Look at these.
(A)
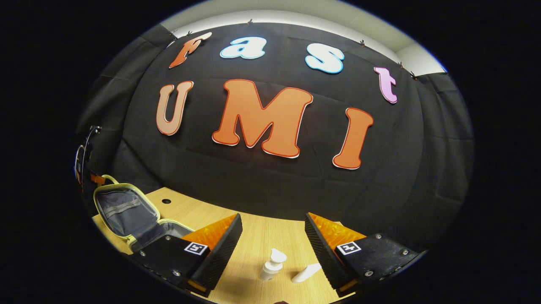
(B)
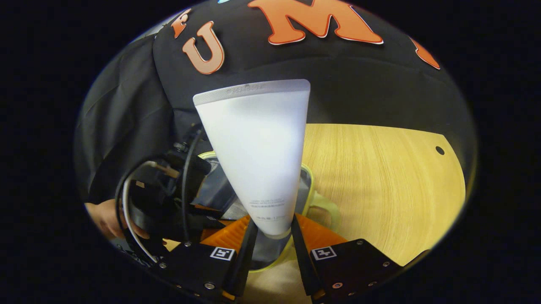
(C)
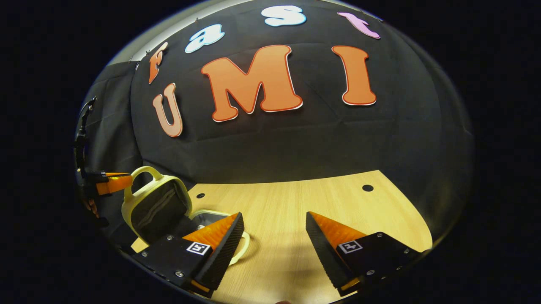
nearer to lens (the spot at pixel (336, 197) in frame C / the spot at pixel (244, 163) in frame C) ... The spot at pixel (336, 197) in frame C
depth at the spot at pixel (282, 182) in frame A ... 56.5 cm
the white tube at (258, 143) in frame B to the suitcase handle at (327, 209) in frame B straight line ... 23.7 cm
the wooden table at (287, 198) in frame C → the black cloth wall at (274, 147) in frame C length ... 24.7 cm
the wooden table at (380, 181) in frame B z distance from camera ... 25.5 cm
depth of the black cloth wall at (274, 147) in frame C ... 55.5 cm
